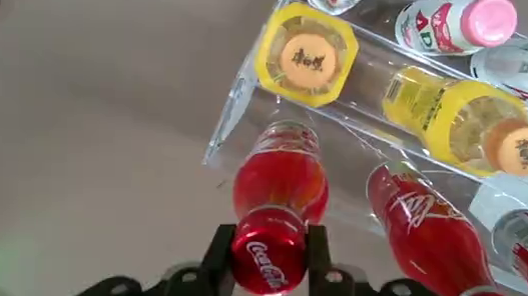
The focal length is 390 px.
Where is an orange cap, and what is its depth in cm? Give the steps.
Position in the image: (516, 148)
Edge pixels: (509, 172), (525, 122)
Span in pixels = sqrt((525 - 509)^2 + (172 - 122)^2) = 52 px
True span: about 2.9 cm
Depth = focal length * true span / span in pixels = 390 * 2.9 / 52 = 21.8 cm
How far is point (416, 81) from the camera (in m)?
0.35
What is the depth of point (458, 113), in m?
0.25
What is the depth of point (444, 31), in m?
0.35
